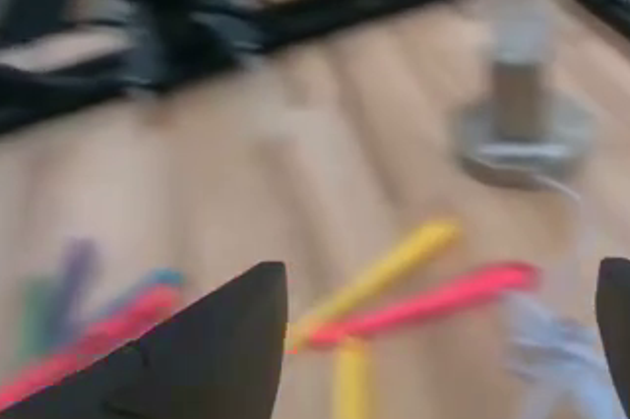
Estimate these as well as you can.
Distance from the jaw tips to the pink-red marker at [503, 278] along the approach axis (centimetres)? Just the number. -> 23.0
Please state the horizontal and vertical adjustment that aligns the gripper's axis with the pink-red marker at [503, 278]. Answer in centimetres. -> 5.7 right and 12.9 down
